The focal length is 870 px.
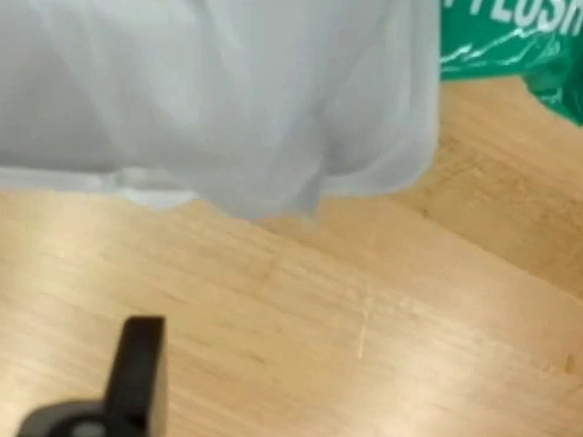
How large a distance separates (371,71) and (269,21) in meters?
0.03

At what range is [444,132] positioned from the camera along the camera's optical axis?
25.7 cm

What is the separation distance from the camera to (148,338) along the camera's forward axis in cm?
14.3

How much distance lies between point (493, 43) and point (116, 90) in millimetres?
88

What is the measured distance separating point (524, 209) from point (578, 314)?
5.4 cm

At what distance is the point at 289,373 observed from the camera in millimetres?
300

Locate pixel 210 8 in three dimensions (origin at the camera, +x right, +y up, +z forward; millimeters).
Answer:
(-14, 35, 149)

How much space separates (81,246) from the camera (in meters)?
0.26

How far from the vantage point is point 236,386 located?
0.30 meters

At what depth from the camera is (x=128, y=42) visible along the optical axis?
0.15 metres

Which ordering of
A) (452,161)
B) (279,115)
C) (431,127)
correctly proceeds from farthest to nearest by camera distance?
(452,161) > (431,127) > (279,115)

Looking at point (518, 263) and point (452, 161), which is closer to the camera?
point (452, 161)

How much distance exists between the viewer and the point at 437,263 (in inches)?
11.20

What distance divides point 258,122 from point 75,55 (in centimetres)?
3.5

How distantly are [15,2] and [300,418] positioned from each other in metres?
0.20

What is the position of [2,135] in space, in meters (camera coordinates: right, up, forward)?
(-0.051, 0.015, 0.152)

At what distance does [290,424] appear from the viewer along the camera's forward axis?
315mm

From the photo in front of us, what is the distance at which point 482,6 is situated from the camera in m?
0.19

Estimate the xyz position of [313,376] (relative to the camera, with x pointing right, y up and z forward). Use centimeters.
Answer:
(0.8, -5.5, 30.3)

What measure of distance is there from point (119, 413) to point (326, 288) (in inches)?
6.51

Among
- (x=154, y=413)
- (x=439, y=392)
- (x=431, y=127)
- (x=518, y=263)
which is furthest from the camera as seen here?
(x=439, y=392)

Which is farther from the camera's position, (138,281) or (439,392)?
(439,392)

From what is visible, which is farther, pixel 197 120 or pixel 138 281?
pixel 138 281
